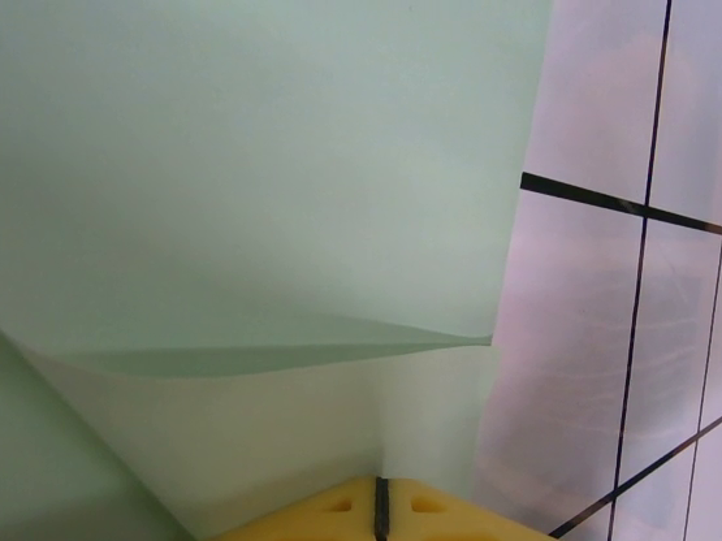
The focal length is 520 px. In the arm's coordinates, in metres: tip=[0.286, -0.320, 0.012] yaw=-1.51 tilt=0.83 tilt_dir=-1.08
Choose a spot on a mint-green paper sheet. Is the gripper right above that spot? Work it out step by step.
Mint-green paper sheet: pixel (237, 217)
Going straight down, the gripper lands at: (368, 495)
Gap right in the image: about -0.025 m
Gap up in the image: about 0.051 m
Image right, in the arm's axes = (cos(yaw), sin(yaw)) = (cos(-1.51), sin(-1.51)) = (0.061, -0.998)
Image up, in the arm's axes = (-sin(yaw), cos(yaw)) = (0.998, 0.061)
Move = gap right * image right + gap up * image up = -0.025 * (0.061, -0.998) + 0.051 * (0.998, 0.061) = (0.049, 0.028) m
New position = tip + move = (0.286, -0.320) + (0.049, 0.028) = (0.335, -0.292) m
Distance to move = sqrt(0.049^2 + 0.028^2) = 0.056 m
Lined up (within 0.02 m)? 0.056 >= 0.02, so no
